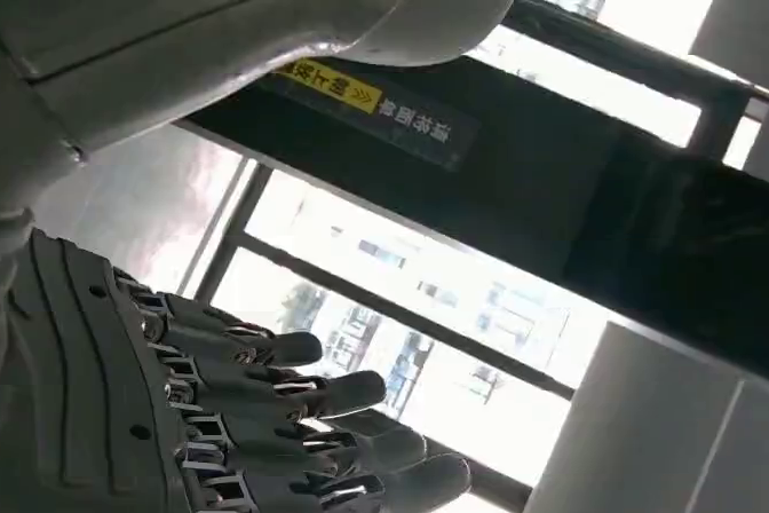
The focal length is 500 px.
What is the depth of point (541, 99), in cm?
39.7
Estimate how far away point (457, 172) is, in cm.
39.5
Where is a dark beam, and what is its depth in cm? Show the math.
Location: (560, 172)
Opposite edges: (513, 264), (583, 105)
Size in pixels = sqrt((583 - 513)**2 + (264 - 105)**2) = 174 px
Real size ~ 14.0 cm
Distance from the camera = focal length * real size / size in pixels = 500 * 14.0 / 174 = 40.2 cm
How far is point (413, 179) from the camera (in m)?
0.397
